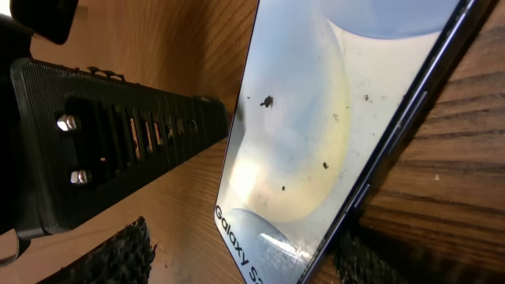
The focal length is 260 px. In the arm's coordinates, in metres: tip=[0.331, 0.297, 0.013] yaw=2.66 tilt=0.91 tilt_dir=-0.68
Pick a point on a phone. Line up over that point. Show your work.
Phone: at (351, 59)
Spot straight below the gripper: (294, 213)
Error right in the image ≈ 0.017 m
Error up in the image ≈ 0.062 m
Image right, in the arm's axes = (cos(yaw), sin(yaw)) = (cos(2.66), sin(2.66)) = (-0.886, 0.463)
Image up, in the arm's axes = (-sin(yaw), cos(yaw)) = (-0.463, -0.886)
Move = error right · image right + error up · image up = 0.017 · (-0.886, 0.463) + 0.062 · (-0.463, -0.886) = (-0.044, -0.047) m
Goal = tip + move = (0.331, 0.297) + (-0.044, -0.047) = (0.287, 0.250) m
Length of the move = √((-0.044)² + (-0.047)²) = 0.064 m
Lined up to begin with (within 0.02 m)? 0.064 ≥ 0.02, so no
